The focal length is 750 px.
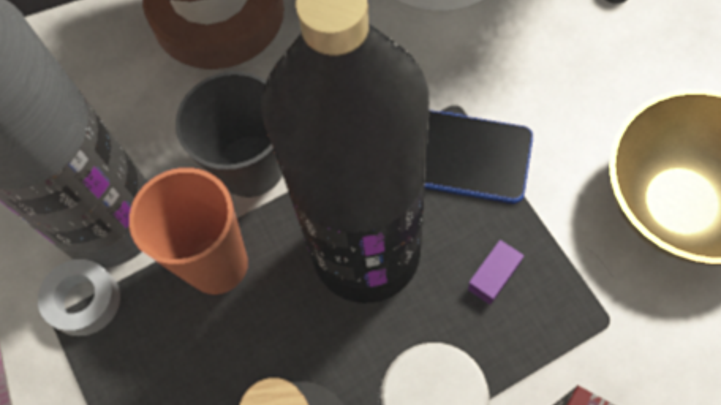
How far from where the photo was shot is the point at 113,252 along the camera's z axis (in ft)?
1.96

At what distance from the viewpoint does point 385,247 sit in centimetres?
48.6

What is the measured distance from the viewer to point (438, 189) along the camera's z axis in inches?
24.53

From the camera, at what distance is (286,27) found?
0.70 metres

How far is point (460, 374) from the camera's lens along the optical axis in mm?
450

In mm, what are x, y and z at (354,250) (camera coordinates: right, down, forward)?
(-3, 31, 481)

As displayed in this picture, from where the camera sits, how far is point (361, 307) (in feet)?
1.94

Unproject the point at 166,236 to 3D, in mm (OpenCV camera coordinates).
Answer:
(-145, 26, 568)

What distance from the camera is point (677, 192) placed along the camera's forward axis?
2.018ft

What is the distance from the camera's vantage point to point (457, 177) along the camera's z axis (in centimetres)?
62.3

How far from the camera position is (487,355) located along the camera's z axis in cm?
57.1
